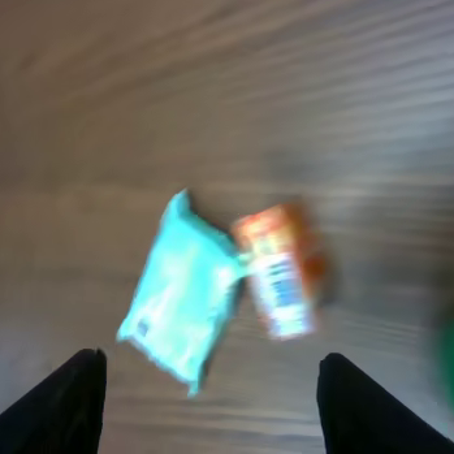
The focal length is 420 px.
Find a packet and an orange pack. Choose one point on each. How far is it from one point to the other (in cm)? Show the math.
Packet: at (173, 324), depth ≈ 30.2 cm
Orange pack: at (275, 234), depth ≈ 23.3 cm
Offset across the image ≈ 9.2 cm
Depth offset = 30.2 - 23.3 = 6.9 cm
Distance = √(offset across the image² + depth offset²) = √(9.2² + 6.9²) = 11.5 cm
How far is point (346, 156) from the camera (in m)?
0.263
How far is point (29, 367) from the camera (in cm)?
40.9
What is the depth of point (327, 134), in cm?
26.6
